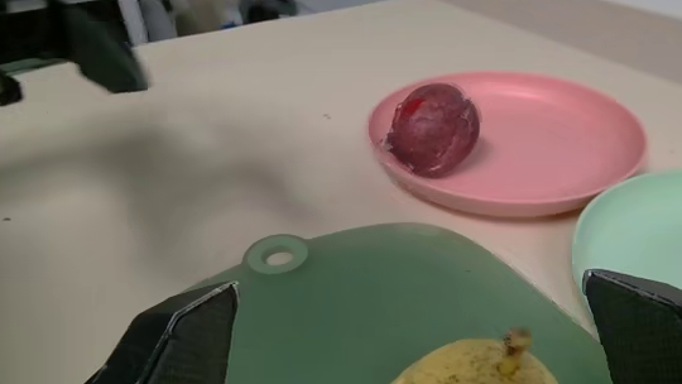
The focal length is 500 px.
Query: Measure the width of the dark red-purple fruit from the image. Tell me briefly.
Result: 60 mm, roughly.
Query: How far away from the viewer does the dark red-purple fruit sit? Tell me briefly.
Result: It's about 318 mm away.
